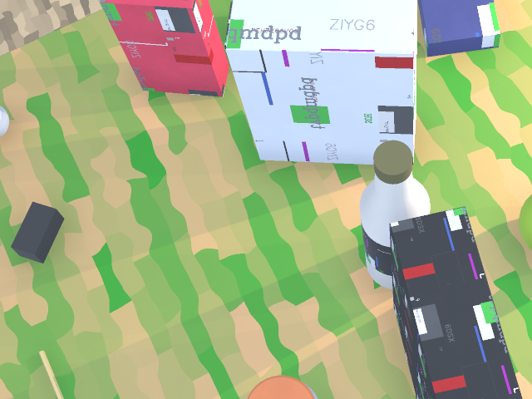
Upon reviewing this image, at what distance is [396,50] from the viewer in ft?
2.687

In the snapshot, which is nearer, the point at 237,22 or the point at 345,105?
the point at 237,22

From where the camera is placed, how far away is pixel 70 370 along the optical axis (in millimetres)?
973

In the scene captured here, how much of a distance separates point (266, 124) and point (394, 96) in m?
0.139

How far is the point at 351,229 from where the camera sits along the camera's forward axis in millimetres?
993

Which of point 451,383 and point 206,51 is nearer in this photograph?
point 451,383

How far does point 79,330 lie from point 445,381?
0.422m

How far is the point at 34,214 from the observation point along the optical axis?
1.018m

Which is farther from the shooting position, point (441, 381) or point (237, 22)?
point (237, 22)

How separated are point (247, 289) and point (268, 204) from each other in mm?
93

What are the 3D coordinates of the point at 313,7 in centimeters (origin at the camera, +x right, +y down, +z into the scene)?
(4.1, -16.4, 84.7)

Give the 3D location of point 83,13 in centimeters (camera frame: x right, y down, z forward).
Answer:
(-39.9, -40.7, 216.9)

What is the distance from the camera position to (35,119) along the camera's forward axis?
3.594 feet

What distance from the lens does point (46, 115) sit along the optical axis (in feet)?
3.594

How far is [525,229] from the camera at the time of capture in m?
0.921

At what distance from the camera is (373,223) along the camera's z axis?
835mm

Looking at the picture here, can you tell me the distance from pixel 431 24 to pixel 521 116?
135 millimetres
